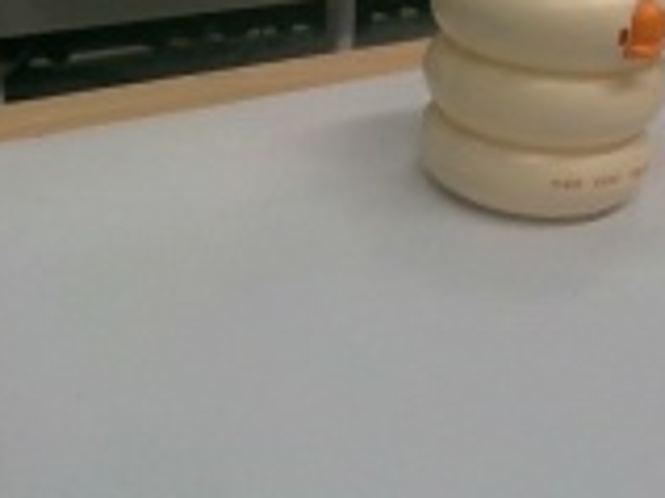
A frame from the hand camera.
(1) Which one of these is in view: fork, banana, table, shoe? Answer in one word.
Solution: Table
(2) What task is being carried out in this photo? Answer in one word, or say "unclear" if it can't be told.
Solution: Unclear
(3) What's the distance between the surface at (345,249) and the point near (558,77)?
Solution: about 106 millimeters
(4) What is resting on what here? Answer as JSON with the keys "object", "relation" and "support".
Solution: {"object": "cream ridged object", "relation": "on", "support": "grey tabletop"}
